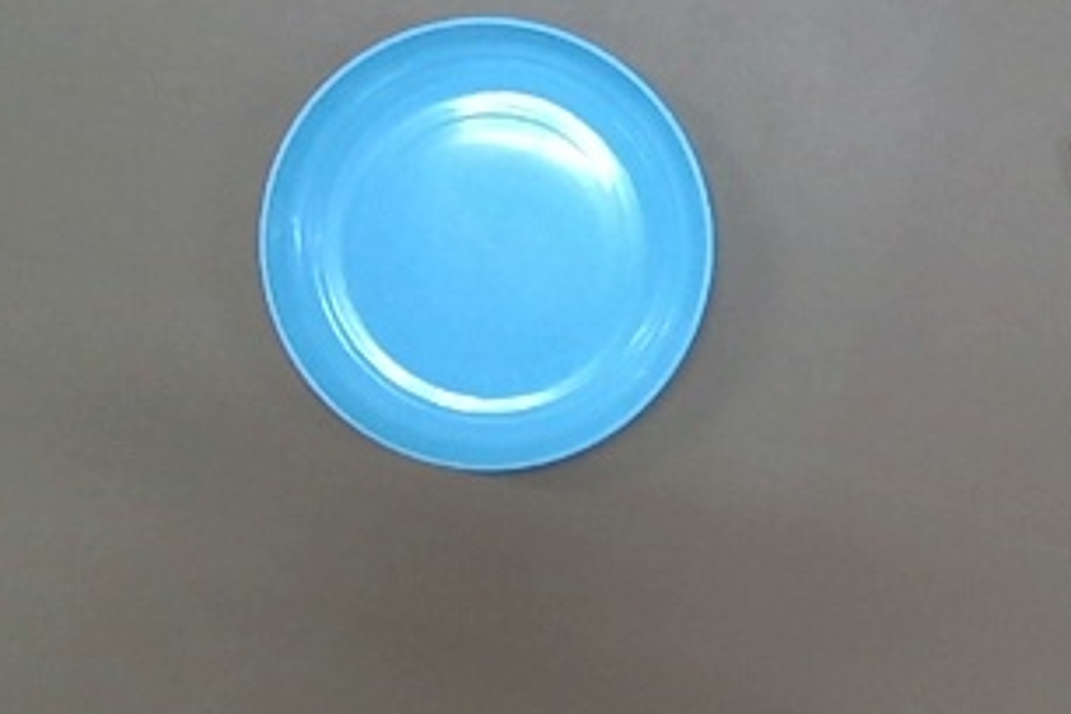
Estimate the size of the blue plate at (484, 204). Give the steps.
True size ~ 19.7 cm
Opposite edges: (284, 143), (688, 345)
Size in pixels = sqrt((688 - 284)**2 + (345 - 143)**2) = 452 px
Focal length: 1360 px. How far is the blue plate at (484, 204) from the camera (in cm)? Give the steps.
Depth = focal length * true size / size in pixels = 1360 * 19.7 / 452 = 59.3 cm
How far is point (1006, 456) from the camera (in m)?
0.624
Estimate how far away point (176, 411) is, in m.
0.619
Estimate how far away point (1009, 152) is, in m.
0.614
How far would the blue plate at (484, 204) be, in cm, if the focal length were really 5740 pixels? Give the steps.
Depth = focal length * true size / size in pixels = 5740 * 19.7 / 452 = 250.2 cm
